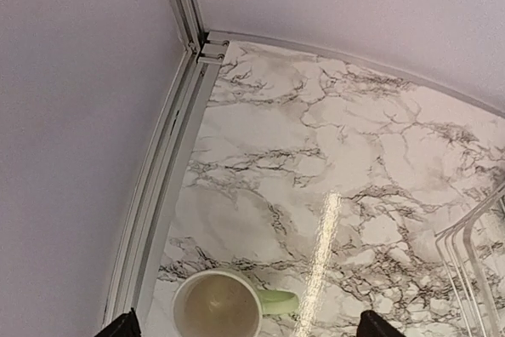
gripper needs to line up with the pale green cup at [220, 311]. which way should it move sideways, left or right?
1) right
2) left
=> 2)
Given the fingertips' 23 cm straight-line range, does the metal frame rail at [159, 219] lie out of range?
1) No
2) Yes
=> 2)
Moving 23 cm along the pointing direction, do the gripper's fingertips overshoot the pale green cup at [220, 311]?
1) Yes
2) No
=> 1)
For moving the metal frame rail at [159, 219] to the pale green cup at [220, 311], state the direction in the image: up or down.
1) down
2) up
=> 1)
